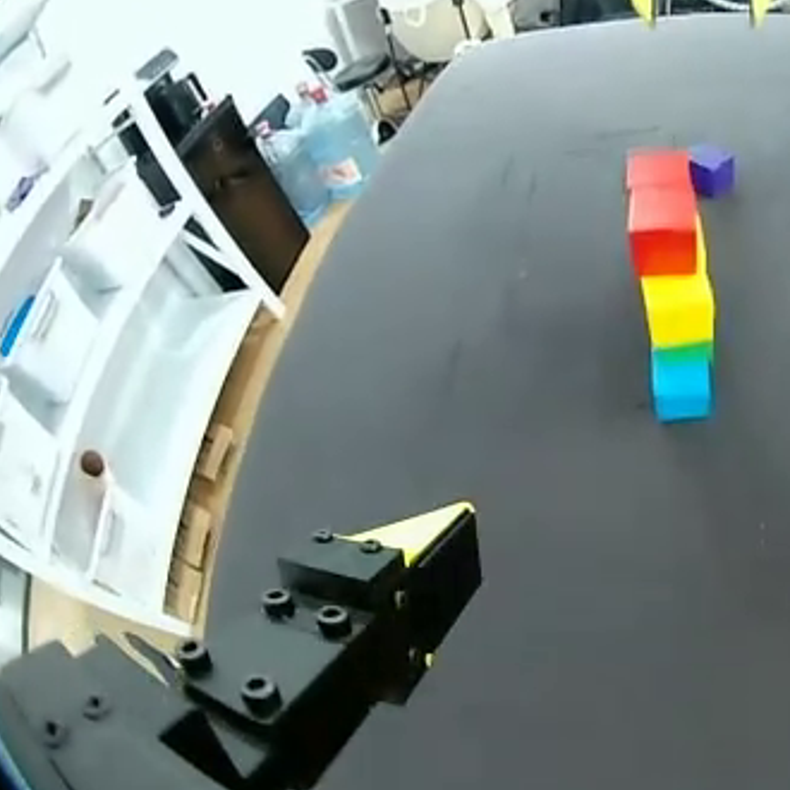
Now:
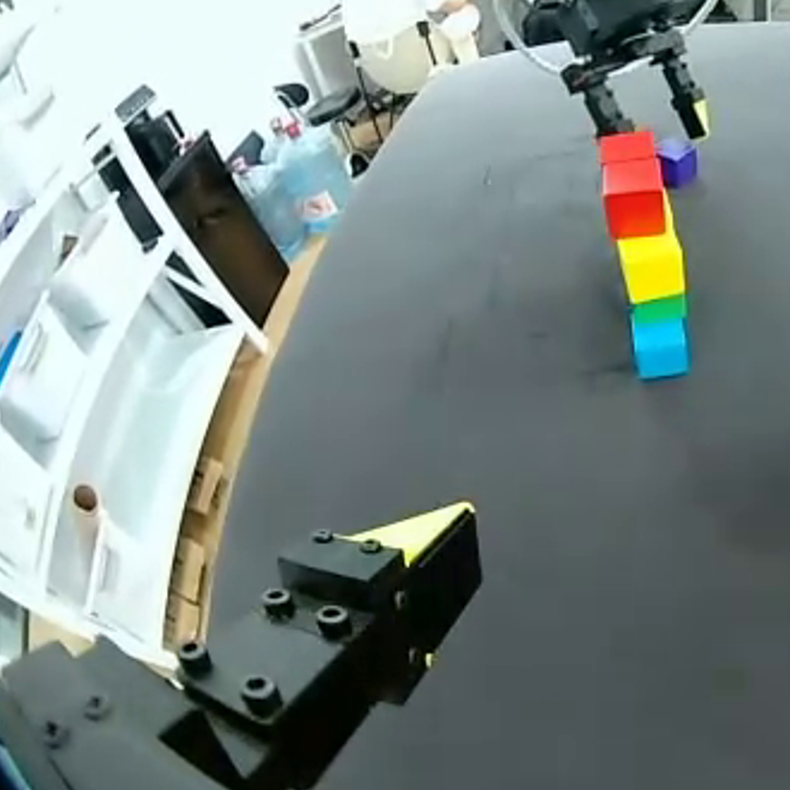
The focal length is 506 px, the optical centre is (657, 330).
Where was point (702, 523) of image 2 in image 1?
[712, 584]
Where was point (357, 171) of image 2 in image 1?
[384, 138]
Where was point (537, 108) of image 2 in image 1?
[567, 97]
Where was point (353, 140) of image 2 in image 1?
[381, 106]
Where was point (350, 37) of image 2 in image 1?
[382, 3]
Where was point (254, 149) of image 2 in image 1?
[280, 113]
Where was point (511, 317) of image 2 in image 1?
[523, 335]
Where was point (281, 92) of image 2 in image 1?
[309, 56]
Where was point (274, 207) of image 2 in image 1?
[297, 172]
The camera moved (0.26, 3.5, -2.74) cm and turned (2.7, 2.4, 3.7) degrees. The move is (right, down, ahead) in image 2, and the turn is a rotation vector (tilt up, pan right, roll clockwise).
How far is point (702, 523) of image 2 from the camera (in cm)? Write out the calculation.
Match in image 1: (712, 584)
Lens distortion: too large to triangulate
Depth ≈ 25.3 cm
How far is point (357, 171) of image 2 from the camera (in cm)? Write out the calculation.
Match in image 1: (384, 138)
Lens distortion: too large to triangulate
Depth ≈ 211.9 cm
